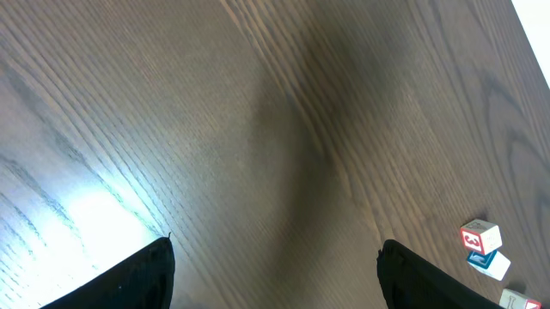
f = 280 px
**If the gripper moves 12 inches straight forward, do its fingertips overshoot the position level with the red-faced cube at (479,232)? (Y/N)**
Y

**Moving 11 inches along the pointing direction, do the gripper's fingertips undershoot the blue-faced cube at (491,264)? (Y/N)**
N

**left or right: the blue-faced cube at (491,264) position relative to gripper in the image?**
right

